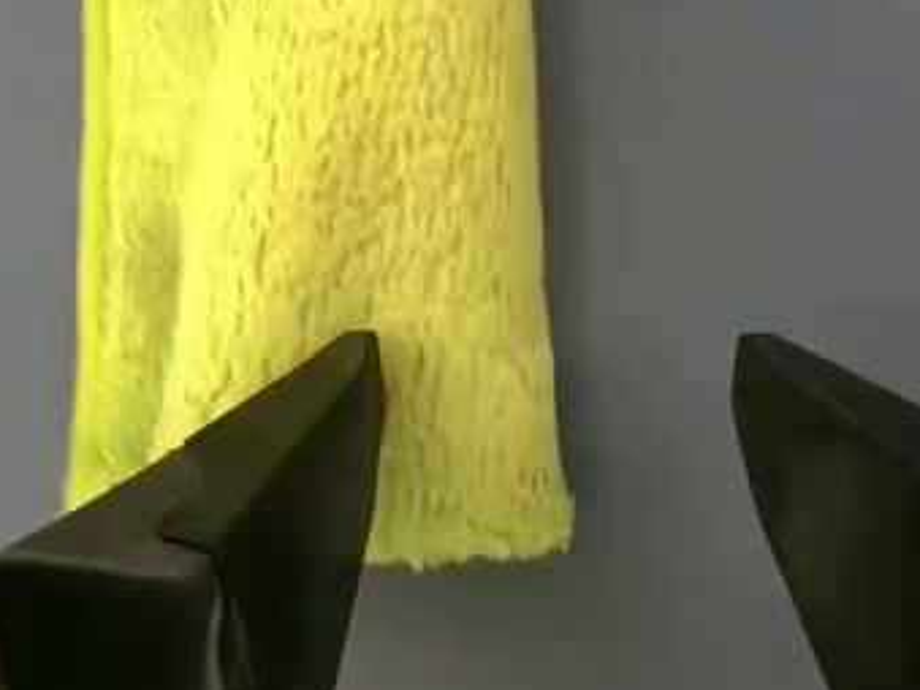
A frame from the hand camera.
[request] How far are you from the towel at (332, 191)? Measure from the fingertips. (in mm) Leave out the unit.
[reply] 38
